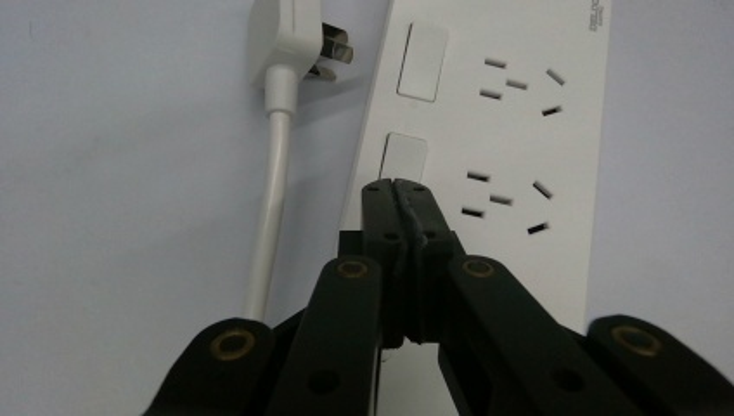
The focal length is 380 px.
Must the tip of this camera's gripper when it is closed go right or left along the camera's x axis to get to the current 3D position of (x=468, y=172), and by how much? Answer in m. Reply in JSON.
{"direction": "right", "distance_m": 0.025}

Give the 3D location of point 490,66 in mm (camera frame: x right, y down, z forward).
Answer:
(45, -52, 137)

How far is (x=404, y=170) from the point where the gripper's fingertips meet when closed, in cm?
2.2

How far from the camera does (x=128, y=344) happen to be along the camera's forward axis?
135 mm

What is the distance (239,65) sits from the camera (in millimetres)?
155

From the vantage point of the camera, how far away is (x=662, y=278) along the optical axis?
0.154 metres

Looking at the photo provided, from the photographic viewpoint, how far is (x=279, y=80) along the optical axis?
127 mm

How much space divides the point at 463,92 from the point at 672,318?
0.413ft

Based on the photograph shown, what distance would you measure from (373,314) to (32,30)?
7.29 inches

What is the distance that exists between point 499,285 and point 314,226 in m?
0.090

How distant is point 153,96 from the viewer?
150mm

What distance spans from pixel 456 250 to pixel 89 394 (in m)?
0.138

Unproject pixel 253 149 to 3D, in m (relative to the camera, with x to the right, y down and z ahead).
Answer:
(-0.045, -0.023, 0.150)

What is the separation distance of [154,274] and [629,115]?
0.682ft

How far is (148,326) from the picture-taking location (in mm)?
136

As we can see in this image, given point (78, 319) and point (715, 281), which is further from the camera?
point (715, 281)

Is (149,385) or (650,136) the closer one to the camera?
(149,385)

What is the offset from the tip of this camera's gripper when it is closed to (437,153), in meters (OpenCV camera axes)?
(0.014, -0.021, 0.018)

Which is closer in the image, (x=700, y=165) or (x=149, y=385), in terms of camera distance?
(x=149, y=385)

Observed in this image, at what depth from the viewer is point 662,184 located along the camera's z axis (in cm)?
16.1

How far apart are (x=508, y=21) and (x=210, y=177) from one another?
12.8cm

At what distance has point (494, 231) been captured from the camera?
0.127 metres

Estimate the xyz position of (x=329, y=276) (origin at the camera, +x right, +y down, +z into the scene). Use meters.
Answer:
(-0.007, 0.013, 0.071)

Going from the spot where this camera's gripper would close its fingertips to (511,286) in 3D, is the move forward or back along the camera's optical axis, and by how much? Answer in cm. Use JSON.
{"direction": "back", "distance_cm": 4.2}

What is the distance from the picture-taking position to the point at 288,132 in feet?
0.413
